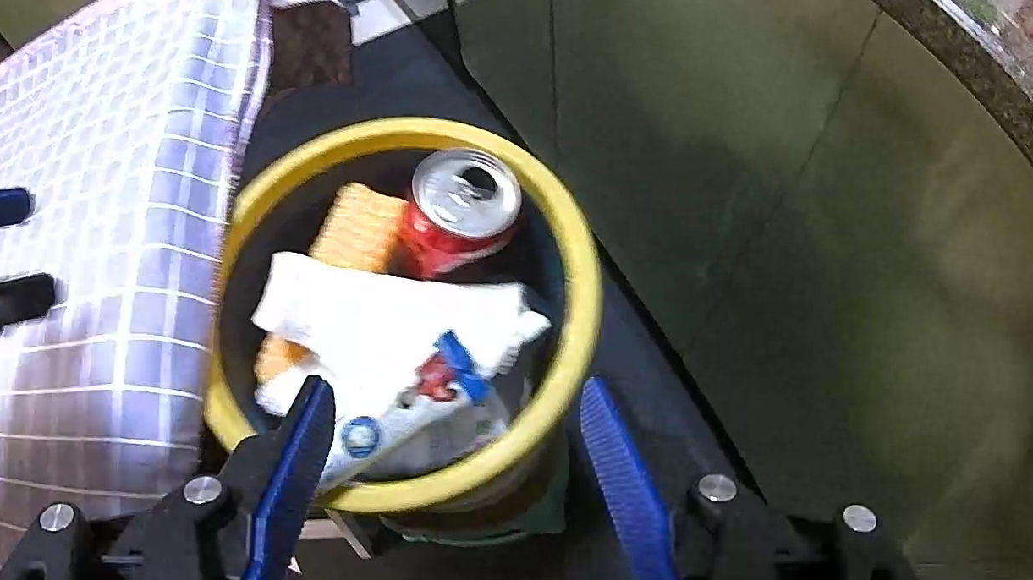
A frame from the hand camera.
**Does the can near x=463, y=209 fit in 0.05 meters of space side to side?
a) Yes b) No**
b) No

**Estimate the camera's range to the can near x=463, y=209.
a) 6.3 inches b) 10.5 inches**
b) 10.5 inches

